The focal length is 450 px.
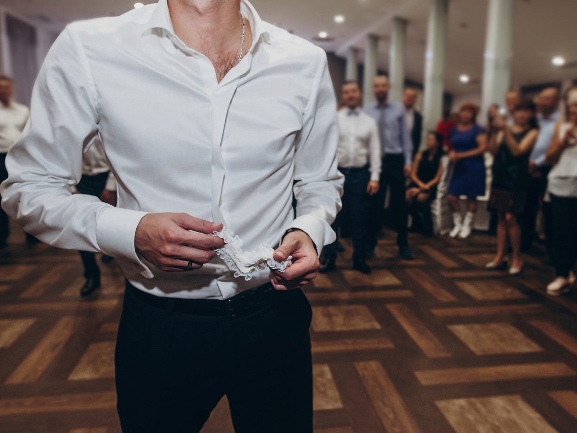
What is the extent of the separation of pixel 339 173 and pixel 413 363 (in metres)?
1.49

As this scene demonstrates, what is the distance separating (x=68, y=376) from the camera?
1.90 metres

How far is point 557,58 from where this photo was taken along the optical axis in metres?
9.03

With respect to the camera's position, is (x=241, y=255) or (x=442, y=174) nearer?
(x=241, y=255)

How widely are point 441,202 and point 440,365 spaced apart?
9.91 ft

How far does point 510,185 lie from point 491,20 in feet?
10.0

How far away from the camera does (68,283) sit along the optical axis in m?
3.08

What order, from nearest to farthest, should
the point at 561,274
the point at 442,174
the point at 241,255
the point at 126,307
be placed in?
the point at 241,255, the point at 126,307, the point at 561,274, the point at 442,174

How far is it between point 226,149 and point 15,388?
171cm

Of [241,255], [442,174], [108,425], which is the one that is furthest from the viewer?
[442,174]

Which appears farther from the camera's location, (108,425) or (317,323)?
(317,323)

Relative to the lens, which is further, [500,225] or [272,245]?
[500,225]

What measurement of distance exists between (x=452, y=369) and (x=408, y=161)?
2.23 metres

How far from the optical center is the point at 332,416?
5.45 feet

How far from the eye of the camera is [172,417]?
2.35 ft

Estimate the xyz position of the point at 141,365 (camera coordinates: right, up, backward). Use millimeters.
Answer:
(-230, -232, -704)

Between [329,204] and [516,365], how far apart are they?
5.71ft

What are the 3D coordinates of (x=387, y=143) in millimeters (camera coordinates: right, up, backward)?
(847, 620, -3853)

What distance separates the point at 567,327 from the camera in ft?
8.09

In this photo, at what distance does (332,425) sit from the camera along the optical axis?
5.28 ft

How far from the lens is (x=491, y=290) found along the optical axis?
306 cm

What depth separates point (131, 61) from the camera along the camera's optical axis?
65 centimetres

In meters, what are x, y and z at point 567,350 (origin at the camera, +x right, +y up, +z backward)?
(1.35, -0.65, -2.20)
